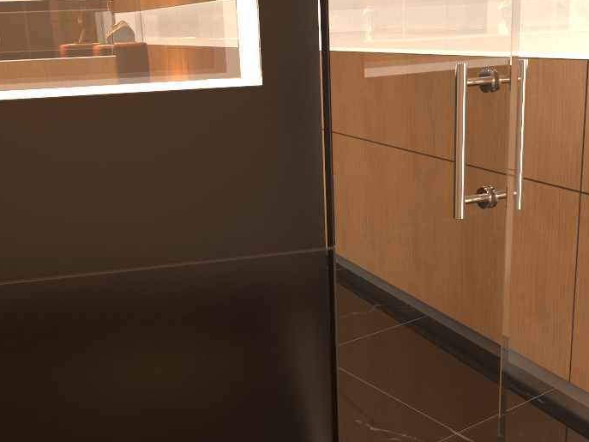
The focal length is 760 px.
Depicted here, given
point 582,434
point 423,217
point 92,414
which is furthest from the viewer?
point 582,434

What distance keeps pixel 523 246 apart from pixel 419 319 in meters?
1.62

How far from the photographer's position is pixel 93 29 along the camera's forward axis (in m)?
2.10

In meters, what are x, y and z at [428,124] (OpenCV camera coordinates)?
(0.31, -0.22, 1.77)

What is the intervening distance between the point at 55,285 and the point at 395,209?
1.03 metres

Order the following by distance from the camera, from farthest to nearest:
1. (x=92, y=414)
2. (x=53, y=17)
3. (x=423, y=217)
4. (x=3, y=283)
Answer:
(x=92, y=414), (x=3, y=283), (x=53, y=17), (x=423, y=217)

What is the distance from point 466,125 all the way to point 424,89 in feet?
0.58

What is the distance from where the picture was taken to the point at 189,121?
2.22 metres

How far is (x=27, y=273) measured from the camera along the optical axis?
222 cm

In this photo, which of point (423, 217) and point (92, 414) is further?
point (92, 414)

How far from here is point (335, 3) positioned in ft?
6.93

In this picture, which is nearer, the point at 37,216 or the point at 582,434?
the point at 37,216

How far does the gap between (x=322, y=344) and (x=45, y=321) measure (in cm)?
87

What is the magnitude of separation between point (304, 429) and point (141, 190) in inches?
38.4

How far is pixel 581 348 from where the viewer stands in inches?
123

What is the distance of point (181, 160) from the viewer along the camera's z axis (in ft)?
7.34

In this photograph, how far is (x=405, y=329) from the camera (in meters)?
2.00

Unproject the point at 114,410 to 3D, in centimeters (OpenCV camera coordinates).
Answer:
(-56, 59, 237)

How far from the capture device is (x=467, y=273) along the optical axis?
1705 mm

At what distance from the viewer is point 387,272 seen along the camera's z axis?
205 centimetres

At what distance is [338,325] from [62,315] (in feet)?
2.75

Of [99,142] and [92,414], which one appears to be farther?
[92,414]

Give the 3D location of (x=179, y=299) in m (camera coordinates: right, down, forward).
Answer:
(-0.35, 0.24, 2.34)
